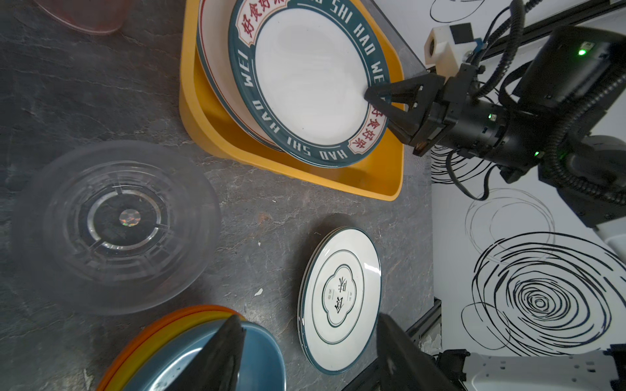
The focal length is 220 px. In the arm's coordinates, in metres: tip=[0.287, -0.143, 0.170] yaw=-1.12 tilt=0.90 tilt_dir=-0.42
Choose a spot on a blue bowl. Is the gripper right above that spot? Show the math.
Blue bowl: pixel (261, 371)
Going straight down, the gripper lands at: (188, 263)
Offset right in the picture: about 0.035 m
Offset up in the picture: about -0.075 m
Picture right, in the arm's axes = (cos(yaw), sin(yaw)) = (cos(-1.12), sin(-1.12)) = (0.436, -0.900)
Picture up, in the arm's axes = (-sin(yaw), cos(yaw)) = (0.900, 0.436)
Move = offset right * picture right + offset up * picture up = 0.035 * (0.436, -0.900) + (-0.075) * (0.900, 0.436) = (-0.052, -0.064) m
Target = tip + move = (0.287, -0.143) + (-0.052, -0.064) = (0.235, -0.207) m
Distance to move = sqrt((-0.052)^2 + (-0.064)^2) = 0.082 m
Lined up (within 0.02 m)? 0.082 >= 0.02, so no
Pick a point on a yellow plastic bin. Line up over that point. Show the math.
Yellow plastic bin: pixel (372, 178)
Going straight down, the gripper lands at: (188, 263)
Offset right in the picture: about 0.305 m
Offset up in the picture: about 0.108 m
Picture right, in the arm's axes = (cos(yaw), sin(yaw)) = (cos(-1.12), sin(-1.12)) = (0.436, -0.900)
Picture up, in the arm's axes = (-sin(yaw), cos(yaw)) = (0.900, 0.436)
Move = offset right * picture right + offset up * picture up = 0.305 * (0.436, -0.900) + 0.108 * (0.900, 0.436) = (0.230, -0.227) m
Target = tip + move = (0.287, -0.143) + (0.230, -0.227) = (0.517, -0.370) m
Distance to move = sqrt(0.230^2 + (-0.227)^2) = 0.323 m
Already lined up (within 0.02 m)? 0.323 >= 0.02, so no
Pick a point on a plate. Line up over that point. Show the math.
Plate: pixel (305, 50)
Going straight down, the gripper lands at: (188, 263)
Offset right in the picture: about 0.095 m
Offset up in the picture: about 0.216 m
Picture right, in the arm's axes = (cos(yaw), sin(yaw)) = (cos(-1.12), sin(-1.12)) = (0.436, -0.900)
Picture up, in the arm's axes = (-sin(yaw), cos(yaw)) = (0.900, 0.436)
Move = offset right * picture right + offset up * picture up = 0.095 * (0.436, -0.900) + 0.216 * (0.900, 0.436) = (0.236, 0.009) m
Target = tip + move = (0.287, -0.143) + (0.236, 0.009) = (0.523, -0.134) m
Distance to move = sqrt(0.236^2 + 0.009^2) = 0.236 m
Already lined up (within 0.02 m)? 0.236 >= 0.02, so no
